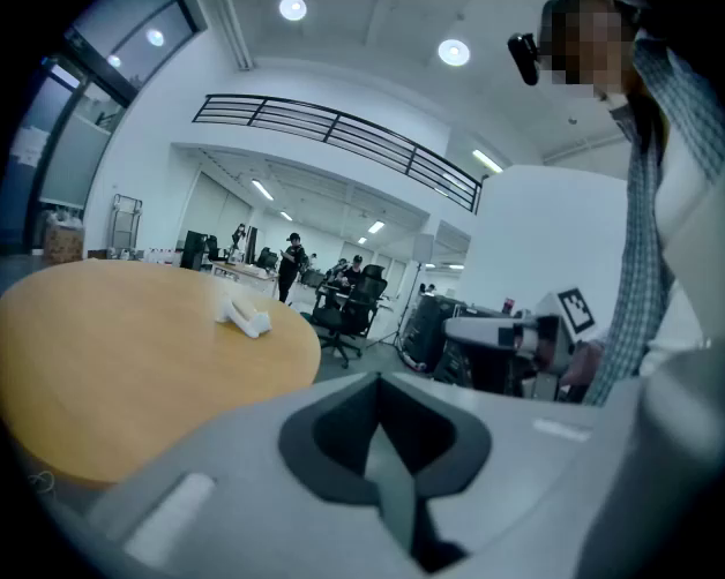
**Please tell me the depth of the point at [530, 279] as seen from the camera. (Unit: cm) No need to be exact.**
145

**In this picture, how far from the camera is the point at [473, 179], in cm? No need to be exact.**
250

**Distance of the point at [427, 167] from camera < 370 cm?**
yes

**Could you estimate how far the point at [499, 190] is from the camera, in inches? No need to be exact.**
83

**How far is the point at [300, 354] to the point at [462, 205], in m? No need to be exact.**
3.24

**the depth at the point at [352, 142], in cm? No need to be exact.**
231

